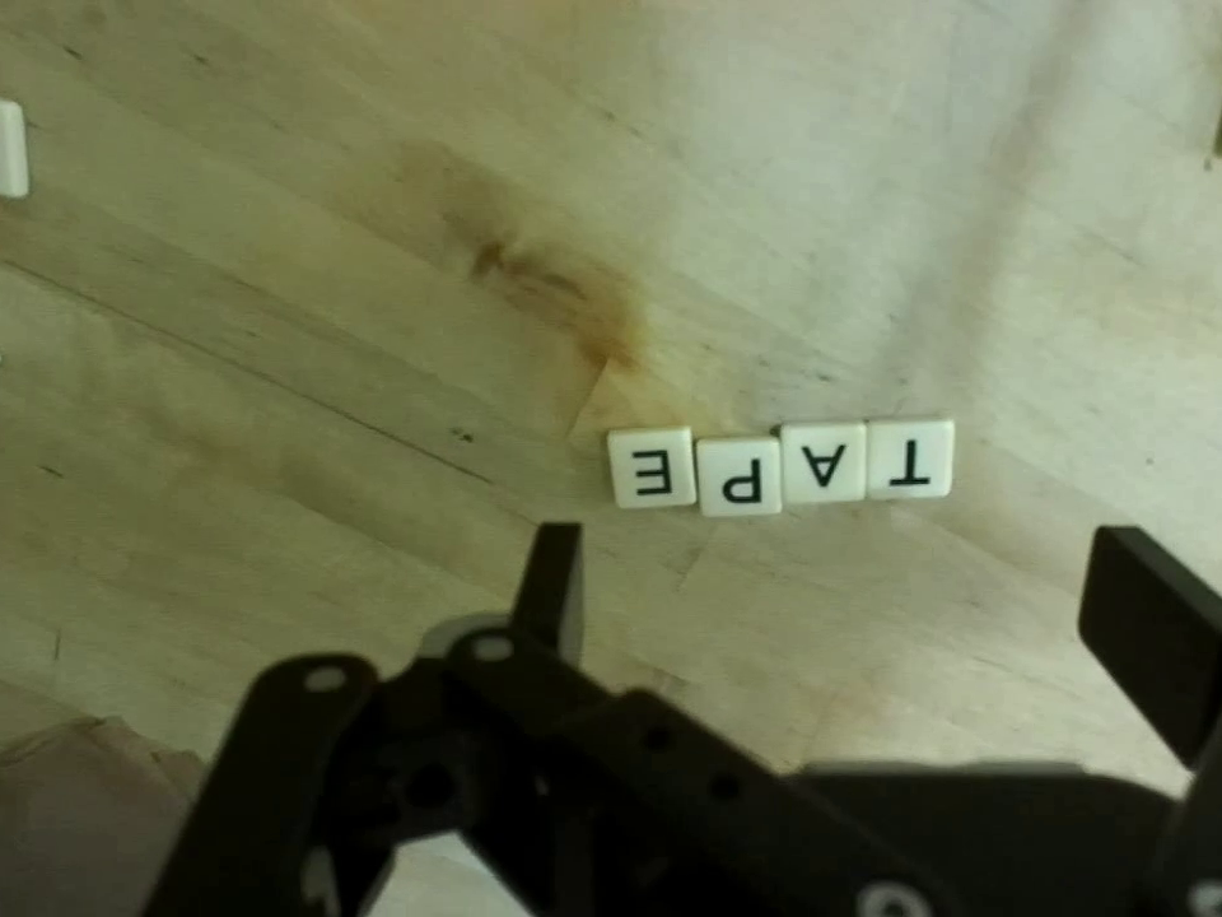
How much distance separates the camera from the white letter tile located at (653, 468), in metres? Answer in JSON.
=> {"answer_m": 0.213}
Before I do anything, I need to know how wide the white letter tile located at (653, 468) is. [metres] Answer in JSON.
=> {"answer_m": 0.019}
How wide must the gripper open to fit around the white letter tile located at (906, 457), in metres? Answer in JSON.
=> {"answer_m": 0.019}
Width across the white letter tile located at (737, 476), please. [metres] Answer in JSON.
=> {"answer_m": 0.018}
